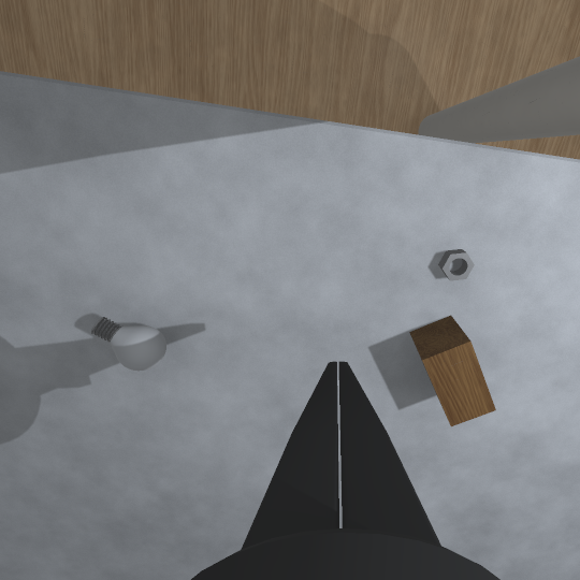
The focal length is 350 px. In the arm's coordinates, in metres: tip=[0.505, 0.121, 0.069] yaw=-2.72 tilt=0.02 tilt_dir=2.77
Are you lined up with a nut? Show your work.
Nut: at (462, 270)
Going straight down, the gripper lands at: (334, 292)
Error right in the image ~ 0.090 m
Error up in the image ~ 0.017 m
Image right, in the arm's axes = (cos(yaw), sin(yaw)) = (cos(-2.72), sin(-2.72)) = (-0.912, -0.409)
Image up, in the arm's axes = (-sin(yaw), cos(yaw)) = (0.409, -0.912)
Move = error right * image right + error up * image up = 0.090 * (-0.912, -0.409) + 0.017 * (0.409, -0.912) = (-0.075, -0.052) m
New position = tip + move = (0.505, 0.121) + (-0.075, -0.052) = (0.430, 0.069) m
Distance to move = sqrt((-0.075)**2 + (-0.052)**2) = 0.091 m
Lined up (within 0.02 m)? 0.091 >= 0.02, so no
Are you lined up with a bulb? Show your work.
Bulb: at (132, 344)
Going straight down, the gripper lands at: (334, 292)
Error right in the image ~ -0.137 m
Error up in the image ~ -0.024 m
Image right, in the arm's axes = (cos(yaw), sin(yaw)) = (cos(-2.72), sin(-2.72)) = (-0.912, -0.409)
Image up, in the arm's axes = (-sin(yaw), cos(yaw)) = (0.409, -0.912)
Move = error right * image right + error up * image up = -0.137 * (-0.912, -0.409) + (-0.024) * (0.409, -0.912) = (0.115, 0.078) m
New position = tip + move = (0.505, 0.121) + (0.115, 0.078) = (0.620, 0.199) m
Distance to move = sqrt(0.115**2 + 0.078**2) = 0.139 m
Lined up (within 0.02 m)? 0.139 >= 0.02, so no
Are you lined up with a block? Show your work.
Block: at (453, 370)
Going straight down, the gripper lands at: (334, 292)
Error right in the image ~ 0.078 m
Error up in the image ~ -0.043 m
Image right, in the arm's axes = (cos(yaw), sin(yaw)) = (cos(-2.72), sin(-2.72)) = (-0.912, -0.409)
Image up, in the arm's axes = (-sin(yaw), cos(yaw)) = (0.409, -0.912)
Move = error right * image right + error up * image up = 0.078 * (-0.912, -0.409) + (-0.043) * (0.409, -0.912) = (-0.089, 0.007) m
New position = tip + move = (0.505, 0.121) + (-0.089, 0.007) = (0.416, 0.128) m
Distance to move = sqrt((-0.089)**2 + 0.007**2) = 0.089 m
Lined up (within 0.02 m)? 0.089 >= 0.02, so no
